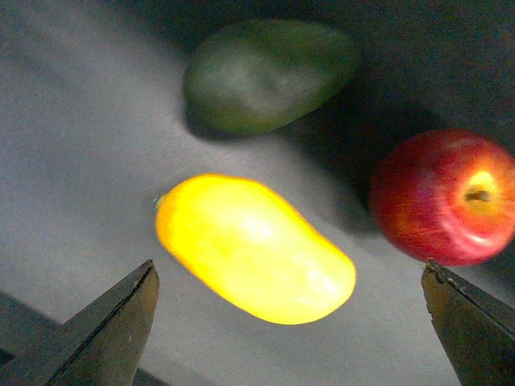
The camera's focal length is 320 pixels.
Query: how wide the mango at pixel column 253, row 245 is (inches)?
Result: 2.5 in wide.
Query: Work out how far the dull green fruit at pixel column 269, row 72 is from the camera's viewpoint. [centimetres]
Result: It's about 14.9 cm away.
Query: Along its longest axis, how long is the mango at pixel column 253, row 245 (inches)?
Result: Around 4.3 in long.
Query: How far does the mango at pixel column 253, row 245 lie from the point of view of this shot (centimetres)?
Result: It's about 16.0 cm away.
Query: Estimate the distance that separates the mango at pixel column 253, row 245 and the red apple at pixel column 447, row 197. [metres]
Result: Around 0.098 m.
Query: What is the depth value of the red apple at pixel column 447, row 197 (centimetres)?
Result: 15.7 cm from the camera.
